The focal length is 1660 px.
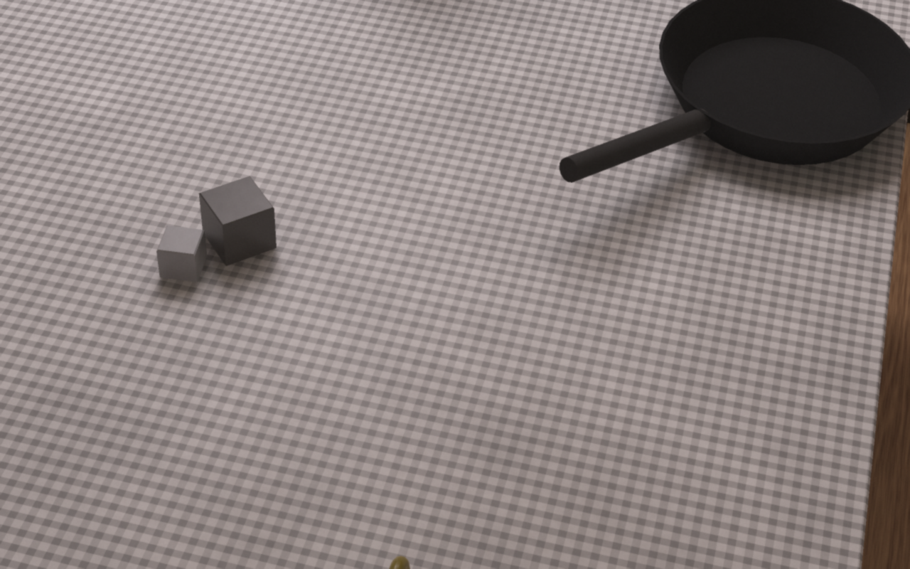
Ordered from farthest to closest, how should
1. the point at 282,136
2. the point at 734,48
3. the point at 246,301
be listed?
the point at 734,48 > the point at 282,136 > the point at 246,301

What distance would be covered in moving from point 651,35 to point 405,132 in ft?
0.943

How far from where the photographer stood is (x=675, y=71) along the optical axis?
155.8 cm

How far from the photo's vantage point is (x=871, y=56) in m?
1.582

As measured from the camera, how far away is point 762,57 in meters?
1.601

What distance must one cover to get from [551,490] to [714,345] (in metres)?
0.204

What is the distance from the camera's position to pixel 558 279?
1.377 meters

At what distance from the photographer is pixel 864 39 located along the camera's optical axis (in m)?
1.590

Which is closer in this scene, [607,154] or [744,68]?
[607,154]

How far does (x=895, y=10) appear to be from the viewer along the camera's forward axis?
1.673m

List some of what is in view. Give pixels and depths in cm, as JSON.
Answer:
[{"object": "pan", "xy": [771, 83], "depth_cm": 157.2}]

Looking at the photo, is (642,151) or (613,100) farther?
(613,100)

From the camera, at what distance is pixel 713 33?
5.276ft

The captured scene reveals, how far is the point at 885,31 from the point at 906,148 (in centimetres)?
108.7

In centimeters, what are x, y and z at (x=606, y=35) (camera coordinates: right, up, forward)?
(14.9, 24.4, 162.5)

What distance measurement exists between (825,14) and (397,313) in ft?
1.852

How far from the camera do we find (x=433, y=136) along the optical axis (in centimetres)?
150.5

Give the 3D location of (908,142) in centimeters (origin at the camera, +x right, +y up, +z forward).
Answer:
(71.9, 22.5, 262.7)
